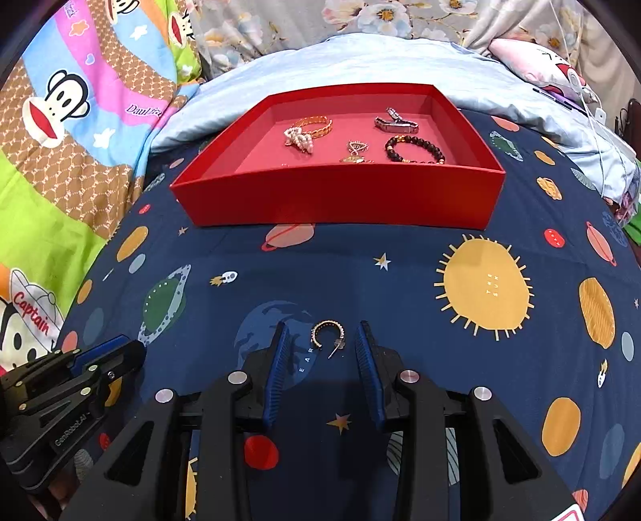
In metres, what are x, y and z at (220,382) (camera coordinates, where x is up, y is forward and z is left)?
(-0.038, 0.073, 0.034)

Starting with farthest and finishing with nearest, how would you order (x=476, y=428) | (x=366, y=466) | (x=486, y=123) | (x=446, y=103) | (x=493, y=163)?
1. (x=486, y=123)
2. (x=446, y=103)
3. (x=493, y=163)
4. (x=366, y=466)
5. (x=476, y=428)

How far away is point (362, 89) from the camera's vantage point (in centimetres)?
27.0

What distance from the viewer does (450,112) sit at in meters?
0.19

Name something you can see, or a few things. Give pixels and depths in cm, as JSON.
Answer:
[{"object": "dark blue planet-print cloth", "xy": [461, 341], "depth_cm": 11.3}, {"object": "pale blue pillow", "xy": [361, 60], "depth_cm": 47.5}]

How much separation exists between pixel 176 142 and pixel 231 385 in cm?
46.3

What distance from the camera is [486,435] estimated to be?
47mm

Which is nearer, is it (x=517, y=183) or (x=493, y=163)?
(x=493, y=163)

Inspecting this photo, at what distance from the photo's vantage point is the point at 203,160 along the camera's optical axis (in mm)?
200

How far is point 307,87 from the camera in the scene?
33.5 centimetres

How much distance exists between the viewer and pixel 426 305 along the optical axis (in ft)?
0.42

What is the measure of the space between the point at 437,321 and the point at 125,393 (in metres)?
0.21

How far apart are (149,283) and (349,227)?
17.4 cm

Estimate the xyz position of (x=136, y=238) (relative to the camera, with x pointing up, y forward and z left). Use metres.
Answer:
(0.036, 0.228, 0.216)

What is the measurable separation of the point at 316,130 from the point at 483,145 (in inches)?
7.75

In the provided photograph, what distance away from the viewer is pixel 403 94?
0.26 meters

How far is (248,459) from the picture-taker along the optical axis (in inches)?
3.74

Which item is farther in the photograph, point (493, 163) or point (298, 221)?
point (298, 221)
